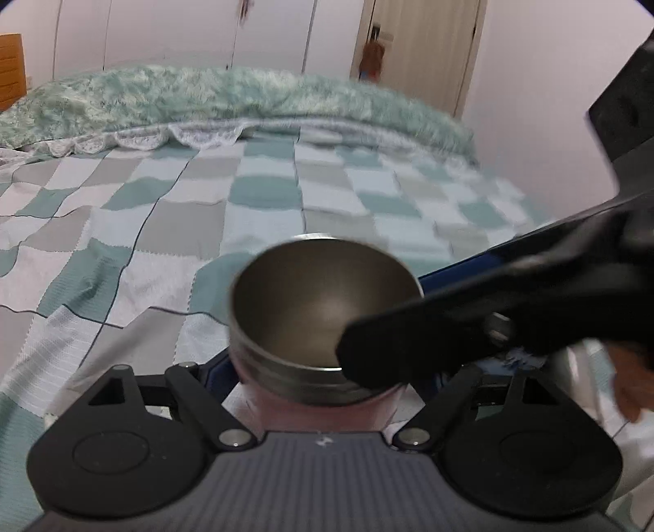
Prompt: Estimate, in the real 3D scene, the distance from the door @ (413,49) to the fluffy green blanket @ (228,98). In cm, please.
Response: About 160.6 centimeters, straight-line.

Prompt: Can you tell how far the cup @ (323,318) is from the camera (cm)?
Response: Somewhere near 15.3 centimeters.

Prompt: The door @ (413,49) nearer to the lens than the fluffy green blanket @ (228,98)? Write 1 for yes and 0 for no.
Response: 0

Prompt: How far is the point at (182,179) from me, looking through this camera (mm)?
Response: The depth is 429 millimeters.

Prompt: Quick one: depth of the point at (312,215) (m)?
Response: Estimated at 0.390 meters.

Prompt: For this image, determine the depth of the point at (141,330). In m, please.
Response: Roughly 0.198 meters from the viewpoint.

